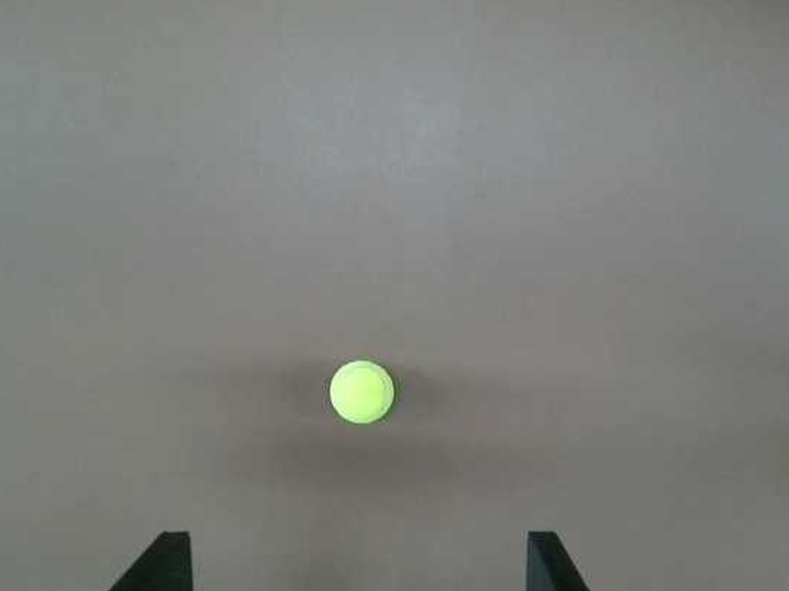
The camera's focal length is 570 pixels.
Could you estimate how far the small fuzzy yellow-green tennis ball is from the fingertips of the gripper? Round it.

41 cm

